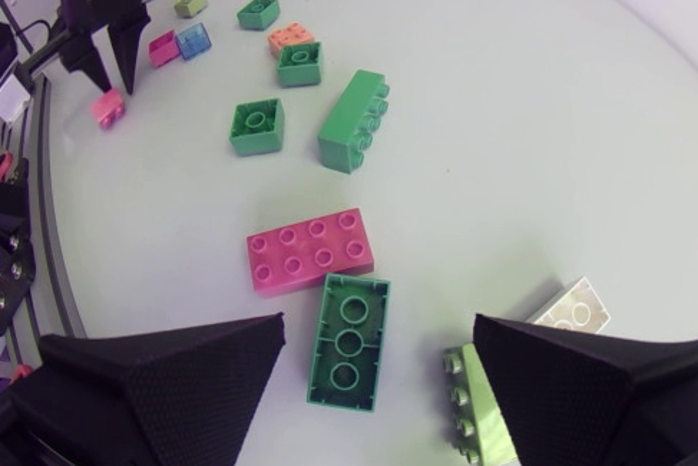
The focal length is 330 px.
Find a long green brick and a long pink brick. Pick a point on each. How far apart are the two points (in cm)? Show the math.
Long green brick: pixel (483, 436), depth ≈ 12.1 cm
Long pink brick: pixel (317, 247), depth ≈ 16.3 cm
Difference in the image plane ≈ 11.4 cm
Depth difference = 16.3 - 12.1 = 4.2 cm
Total distance = sqrt(difference in the image plane^2 + depth difference^2) = sqrt(11.4^2 + 4.2^2) = 12.1 cm
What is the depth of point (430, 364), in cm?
16.2
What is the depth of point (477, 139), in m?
0.214
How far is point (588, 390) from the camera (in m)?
0.052
